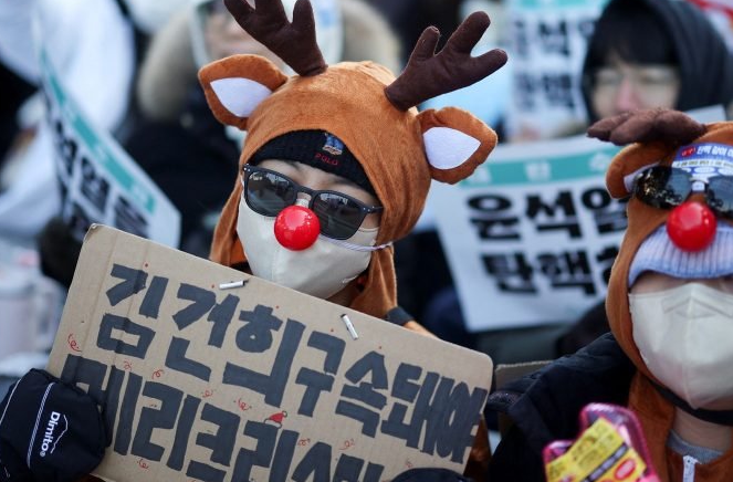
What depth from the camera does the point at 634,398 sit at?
2.47 meters

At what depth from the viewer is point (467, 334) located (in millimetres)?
4179

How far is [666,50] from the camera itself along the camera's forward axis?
3858mm

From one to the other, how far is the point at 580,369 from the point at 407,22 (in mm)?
4697

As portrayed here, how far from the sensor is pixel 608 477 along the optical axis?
202 centimetres

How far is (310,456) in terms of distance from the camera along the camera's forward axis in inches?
98.3

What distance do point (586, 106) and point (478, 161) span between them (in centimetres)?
149

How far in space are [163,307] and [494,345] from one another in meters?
1.56

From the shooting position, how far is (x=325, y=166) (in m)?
2.60

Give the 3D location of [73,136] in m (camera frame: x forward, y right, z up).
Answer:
(3.82, -0.83, 0.30)

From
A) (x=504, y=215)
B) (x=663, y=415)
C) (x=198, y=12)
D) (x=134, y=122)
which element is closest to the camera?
(x=663, y=415)

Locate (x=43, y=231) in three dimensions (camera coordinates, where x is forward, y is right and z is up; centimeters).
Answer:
(419, -100, 3)

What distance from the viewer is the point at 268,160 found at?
2.66 meters

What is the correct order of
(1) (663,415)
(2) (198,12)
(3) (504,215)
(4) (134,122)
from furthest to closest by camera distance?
(4) (134,122)
(2) (198,12)
(3) (504,215)
(1) (663,415)

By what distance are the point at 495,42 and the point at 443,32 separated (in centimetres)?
27

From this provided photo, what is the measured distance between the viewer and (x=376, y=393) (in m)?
2.50

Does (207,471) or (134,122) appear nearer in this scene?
(207,471)

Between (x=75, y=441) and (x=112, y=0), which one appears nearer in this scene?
(x=75, y=441)

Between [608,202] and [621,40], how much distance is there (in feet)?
1.71

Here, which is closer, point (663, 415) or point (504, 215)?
point (663, 415)

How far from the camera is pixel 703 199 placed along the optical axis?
7.46ft

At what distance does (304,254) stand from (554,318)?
4.71ft

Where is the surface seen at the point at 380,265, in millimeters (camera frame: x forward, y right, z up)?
(2812, 30, -52)
